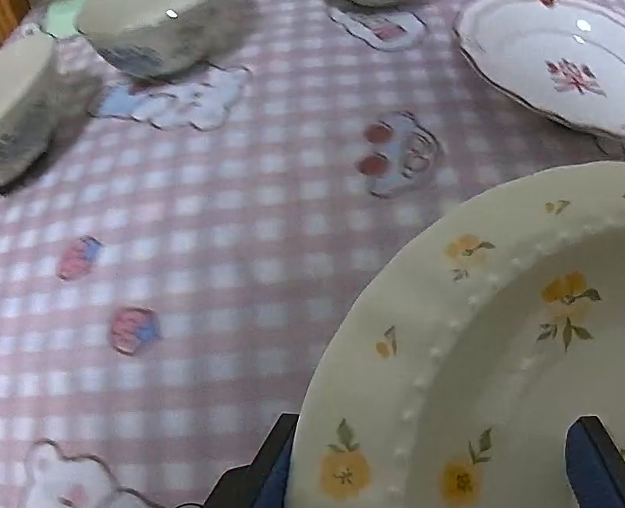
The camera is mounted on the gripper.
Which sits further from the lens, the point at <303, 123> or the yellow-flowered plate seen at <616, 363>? the point at <303, 123>
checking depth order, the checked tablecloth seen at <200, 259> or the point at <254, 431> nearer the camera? the point at <254, 431>
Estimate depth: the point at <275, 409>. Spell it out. two hundred one millimetres
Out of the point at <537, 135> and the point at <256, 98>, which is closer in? the point at <537, 135>
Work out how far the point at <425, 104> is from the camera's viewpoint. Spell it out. two hundred ninety millimetres
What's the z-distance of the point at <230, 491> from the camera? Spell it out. eighty-six millimetres
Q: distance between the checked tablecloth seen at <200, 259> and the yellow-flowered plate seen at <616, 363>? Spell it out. one hundred ninety-nine millimetres
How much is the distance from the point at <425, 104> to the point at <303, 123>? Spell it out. seventy-eight millimetres
